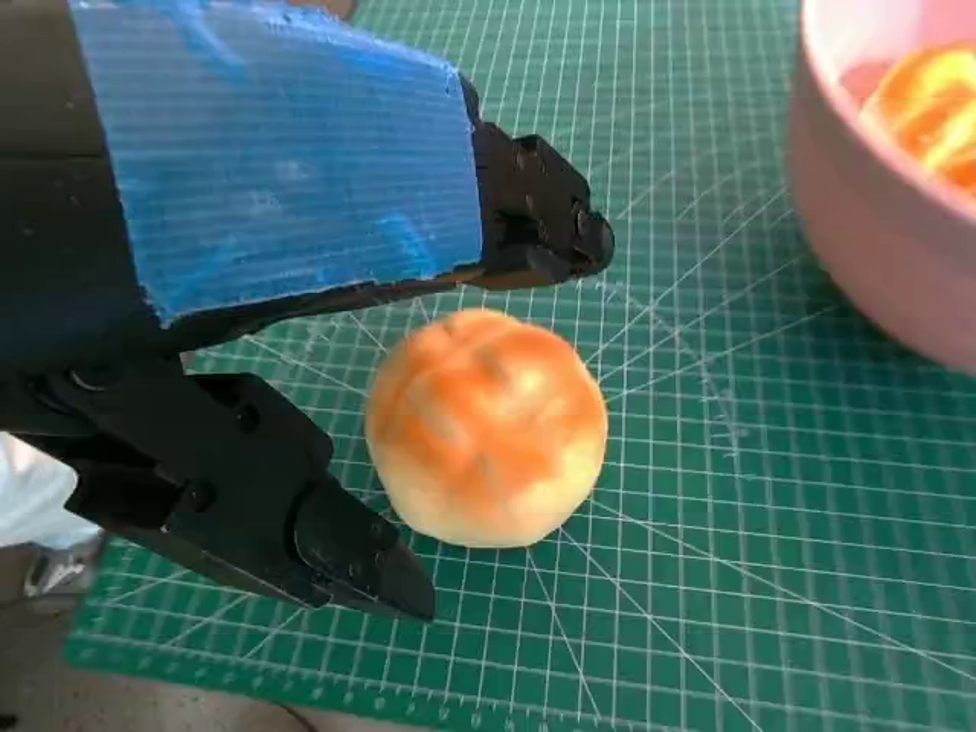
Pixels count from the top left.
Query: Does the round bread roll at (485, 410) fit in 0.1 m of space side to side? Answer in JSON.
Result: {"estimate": true}
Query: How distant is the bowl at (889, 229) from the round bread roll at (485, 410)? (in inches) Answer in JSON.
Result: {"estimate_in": 4.4}
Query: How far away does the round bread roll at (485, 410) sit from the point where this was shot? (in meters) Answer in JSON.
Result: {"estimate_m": 0.165}
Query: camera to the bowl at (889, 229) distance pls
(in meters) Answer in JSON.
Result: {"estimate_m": 0.148}
